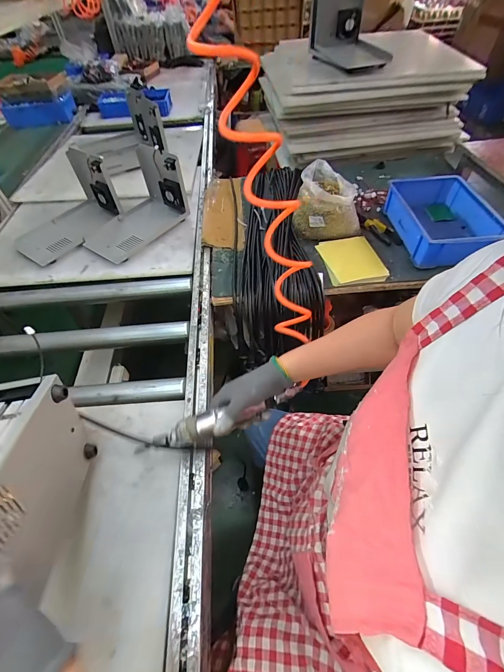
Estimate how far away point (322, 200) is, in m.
0.778
